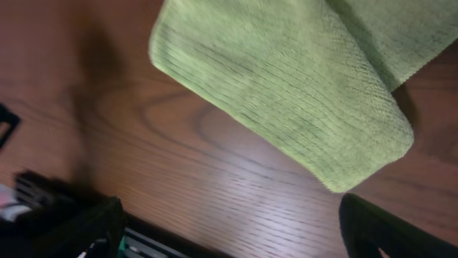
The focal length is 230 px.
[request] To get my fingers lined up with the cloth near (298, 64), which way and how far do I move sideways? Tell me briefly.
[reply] It comes to 68 mm right.
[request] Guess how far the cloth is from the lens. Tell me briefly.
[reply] Close to 227 mm.
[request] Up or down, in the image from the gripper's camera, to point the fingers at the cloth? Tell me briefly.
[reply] Nudge it up.
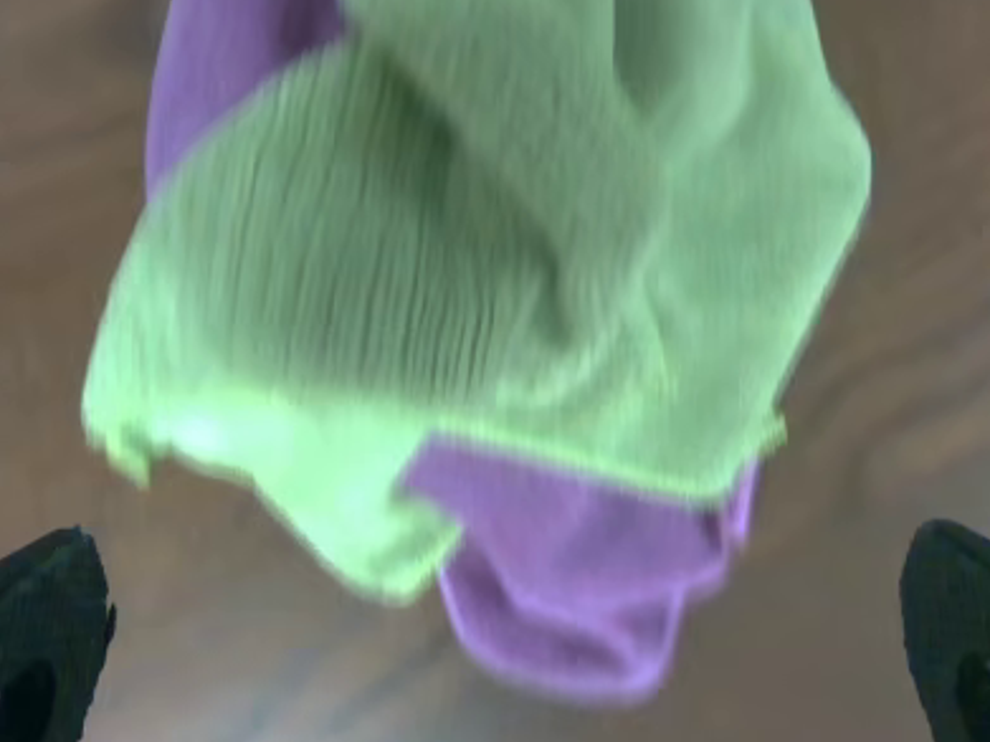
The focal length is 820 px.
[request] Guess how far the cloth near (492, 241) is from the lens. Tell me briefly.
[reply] Close to 177 mm.
